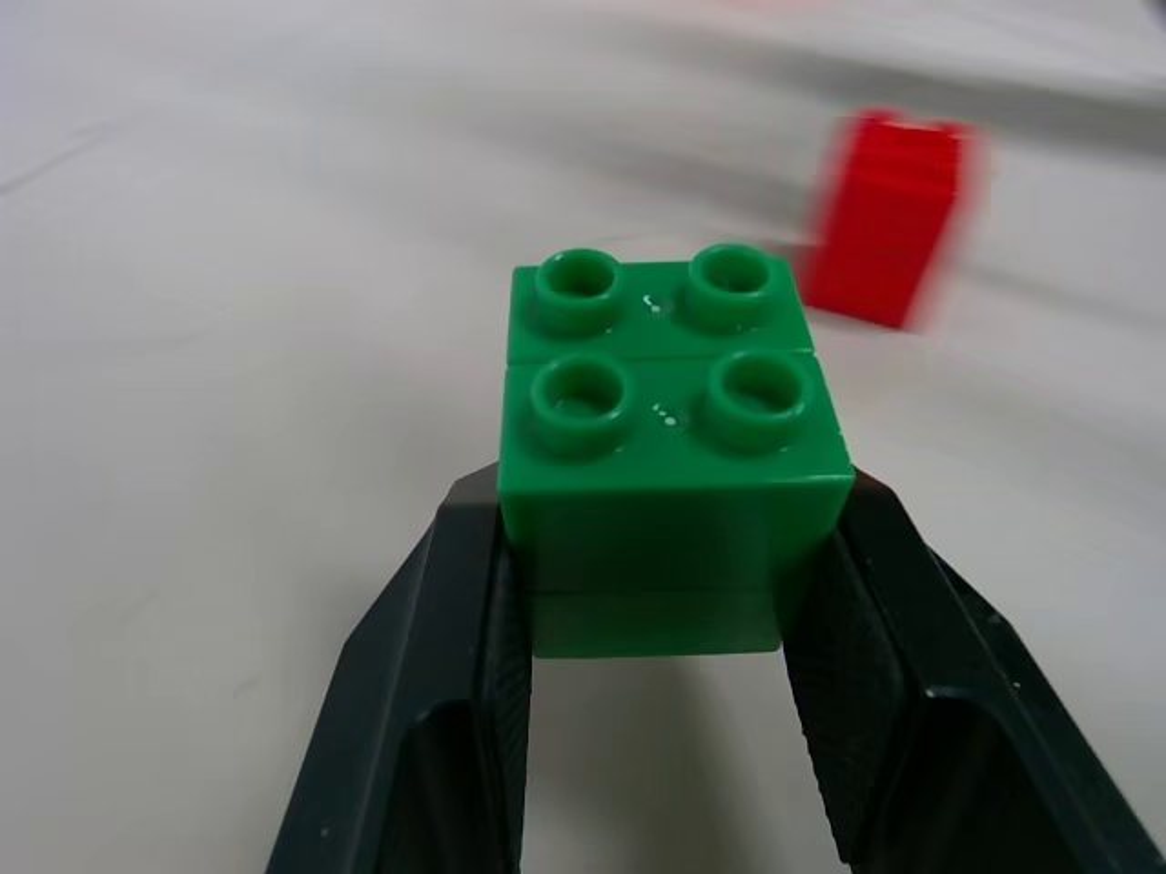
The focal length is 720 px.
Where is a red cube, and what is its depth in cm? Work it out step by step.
Location: (888, 215)
Edge pixels: (851, 318), (921, 125)
Apparent span = sqrt((921 - 851)^2 + (318 - 125)^2) = 205 px
Physical span ≈ 4.9 cm
Depth = focal length * physical span / apparent span = 720 * 4.9 / 205 = 17.2 cm
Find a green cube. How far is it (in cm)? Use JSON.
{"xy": [665, 445], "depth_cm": 7.0}
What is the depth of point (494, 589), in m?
0.07
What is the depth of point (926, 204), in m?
0.16
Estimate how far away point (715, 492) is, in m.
0.07
